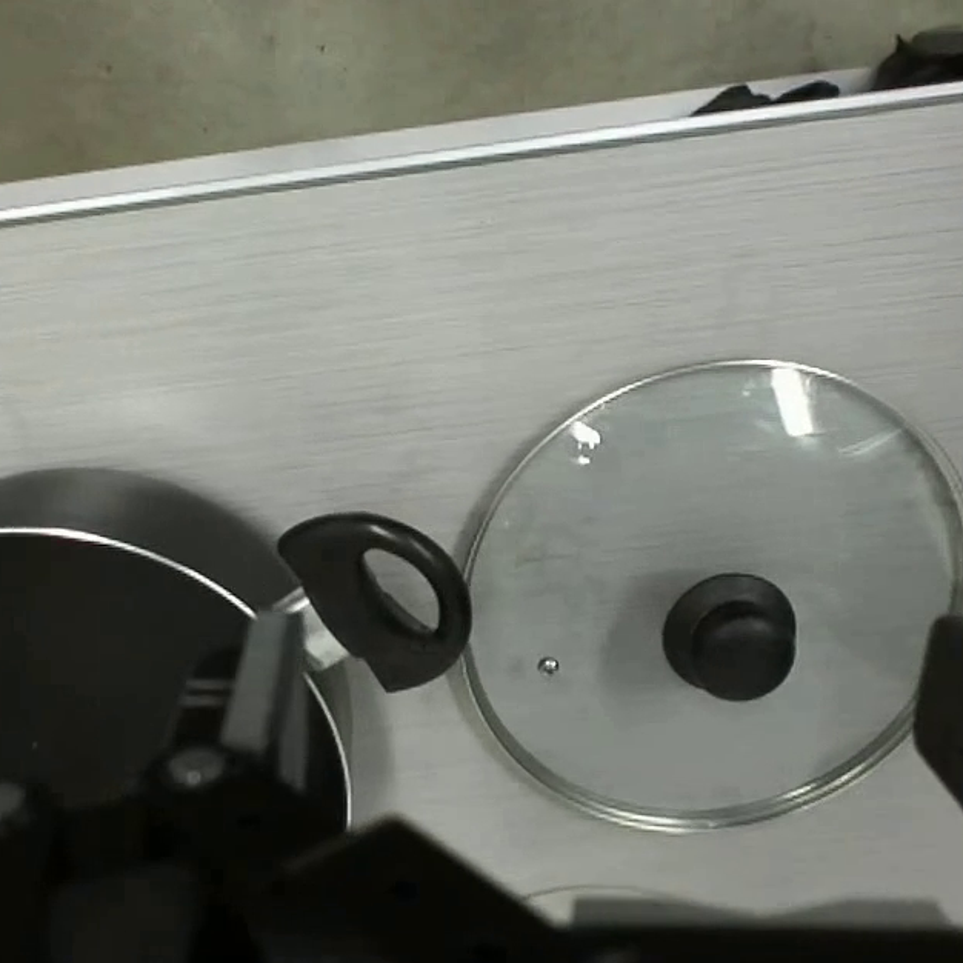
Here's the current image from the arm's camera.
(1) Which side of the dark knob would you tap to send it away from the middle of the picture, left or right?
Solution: left
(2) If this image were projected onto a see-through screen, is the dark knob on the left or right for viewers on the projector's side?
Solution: right
